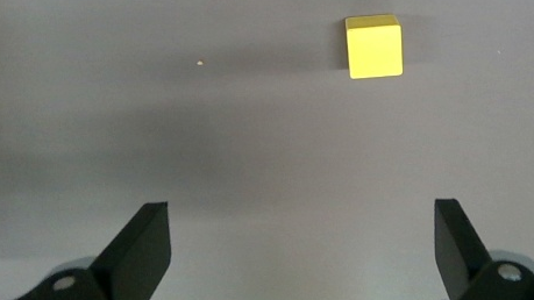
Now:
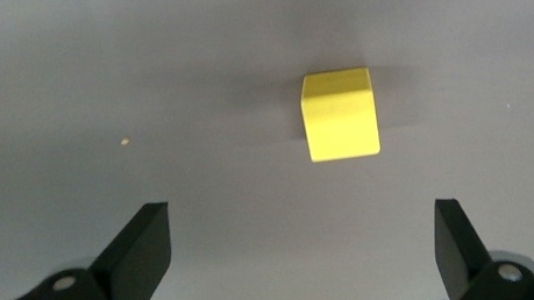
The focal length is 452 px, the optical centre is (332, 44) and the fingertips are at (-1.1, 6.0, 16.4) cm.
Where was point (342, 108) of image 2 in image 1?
[376, 36]
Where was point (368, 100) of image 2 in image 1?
[396, 32]
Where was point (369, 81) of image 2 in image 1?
[396, 20]
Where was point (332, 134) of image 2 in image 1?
[367, 57]
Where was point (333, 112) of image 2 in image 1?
[369, 39]
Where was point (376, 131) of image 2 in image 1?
[400, 57]
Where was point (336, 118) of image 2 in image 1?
[371, 44]
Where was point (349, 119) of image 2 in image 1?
[381, 45]
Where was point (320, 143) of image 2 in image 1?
[358, 64]
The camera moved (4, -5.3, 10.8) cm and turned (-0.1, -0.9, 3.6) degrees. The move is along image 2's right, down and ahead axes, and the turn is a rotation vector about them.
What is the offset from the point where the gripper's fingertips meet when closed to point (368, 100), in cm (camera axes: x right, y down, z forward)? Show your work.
Match in image 1: (396, 32)
Lens distortion: small
Corrected for the turn = (396, 32) rotated by (0.1, 0.9, -3.6) degrees = (402, 27)
Disparity in y = 27 - 100 = -73 px
Pixels from centre = 27 - 44 = -17 px
Depth = (focal length * move down - pixels from centre * move ahead) / disparity = (452 * (-5.3) - (-17) * 10.8) / (-73) = (-2395.6 - (-183.6)) / (-73) = -2212 / (-73) = 30.3 cm
Right of the camera = (x - centre x) * depth / focal length = (368 - 332) * 30.3 / 452 = 2.4 cm
Down from the camera = (y - centre y) * depth / focal length = (100 - 44) * 30.3 / 452 = 3.8 cm
From the fingertips = (right, down, depth) - fingertips = (2.4, 3.8, 30.3) - (-1.1, 6.0, 16.4) = (3.5, -2.2, 13.9) cm
Is that point where the fingertips would close? no
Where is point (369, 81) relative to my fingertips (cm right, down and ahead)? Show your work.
Match in image 1: (396, 20)
Lens distortion: small
Corrected for the turn = (396, 20) rotated by (0.1, 0.9, -3.6) degrees = (402, 15)
Disparity in y = 15 - 81 = -66 px
Pixels from centre = 15 - 44 = -29 px
Depth = (focal length * move down - pixels from centre * move ahead) / disparity = (452 * (-5.3) - (-29) * 10.8) / (-66) = (-2395.6 - (-313.2)) / (-66) = -2082.4 / (-66) = 31.6 cm
Right of the camera = (x - centre x) * depth / focal length = (369 - 332) * 31.6 / 452 = 2.6 cm
Down from the camera = (y - centre y) * depth / focal length = (81 - 44) * 31.6 / 452 = 2.6 cm
From the fingertips = (right, down, depth) - fingertips = (2.6, 2.6, 31.6) - (-1.1, 6.0, 16.4) = (3.7, -3.4, 15.2) cm
Is that point where the fingertips would close? no
